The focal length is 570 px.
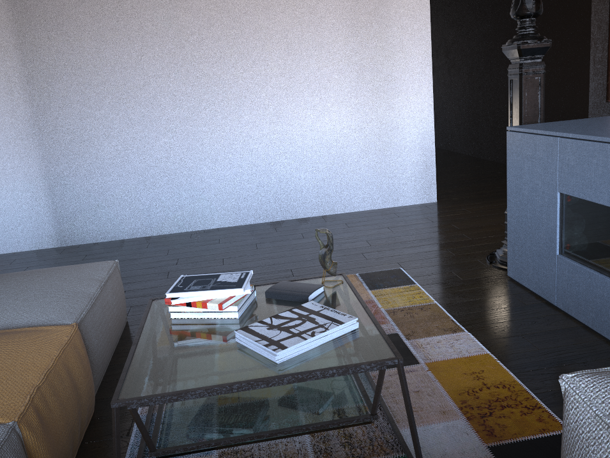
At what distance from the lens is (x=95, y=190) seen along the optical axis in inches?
190

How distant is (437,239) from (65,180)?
10.1ft

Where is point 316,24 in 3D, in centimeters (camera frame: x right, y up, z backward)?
(10, 172, -475)

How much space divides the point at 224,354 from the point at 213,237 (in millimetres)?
3116

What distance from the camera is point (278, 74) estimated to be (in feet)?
15.8

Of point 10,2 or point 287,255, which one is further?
point 10,2

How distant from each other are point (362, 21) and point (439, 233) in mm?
1964

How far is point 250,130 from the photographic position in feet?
16.0

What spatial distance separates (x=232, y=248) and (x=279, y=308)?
2.42 meters

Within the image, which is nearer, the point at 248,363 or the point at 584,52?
the point at 248,363

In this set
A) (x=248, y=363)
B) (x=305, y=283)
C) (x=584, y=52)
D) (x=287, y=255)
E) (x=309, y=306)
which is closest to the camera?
(x=248, y=363)

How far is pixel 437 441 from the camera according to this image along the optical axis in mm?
1789

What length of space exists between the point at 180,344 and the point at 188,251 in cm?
268

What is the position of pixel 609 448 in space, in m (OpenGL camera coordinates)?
(0.42, -0.30, -0.78)

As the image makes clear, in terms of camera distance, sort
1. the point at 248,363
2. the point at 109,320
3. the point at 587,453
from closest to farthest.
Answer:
the point at 587,453
the point at 248,363
the point at 109,320

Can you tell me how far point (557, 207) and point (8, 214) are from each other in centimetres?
424

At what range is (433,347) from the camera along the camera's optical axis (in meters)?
2.42

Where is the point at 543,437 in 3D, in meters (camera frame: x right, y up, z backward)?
(0.74, -0.65, -1.76)

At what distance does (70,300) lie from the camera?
7.76 feet

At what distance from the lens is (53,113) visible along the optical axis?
4.63 m

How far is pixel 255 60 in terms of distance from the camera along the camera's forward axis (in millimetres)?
4754

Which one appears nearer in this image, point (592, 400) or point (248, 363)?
point (592, 400)

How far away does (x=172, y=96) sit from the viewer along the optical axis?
4.73 metres
